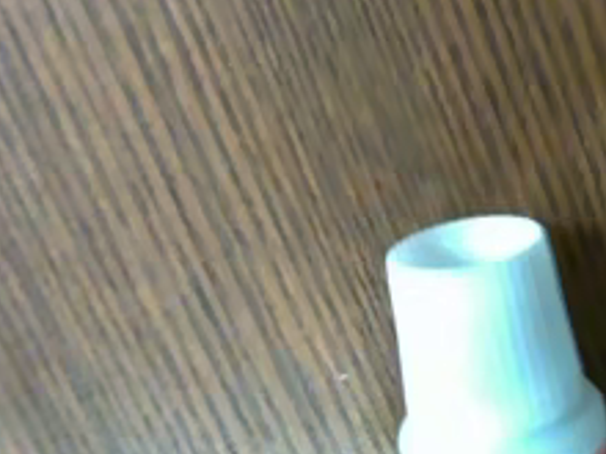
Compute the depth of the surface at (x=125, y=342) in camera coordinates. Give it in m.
about 0.112 metres

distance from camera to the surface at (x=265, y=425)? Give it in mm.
about 111 millimetres

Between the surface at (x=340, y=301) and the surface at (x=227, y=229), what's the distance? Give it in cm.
about 1.5 centimetres

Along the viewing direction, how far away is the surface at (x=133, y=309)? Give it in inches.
about 4.4 inches

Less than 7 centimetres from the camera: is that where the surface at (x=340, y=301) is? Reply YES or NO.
NO

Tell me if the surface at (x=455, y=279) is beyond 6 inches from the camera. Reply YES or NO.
NO

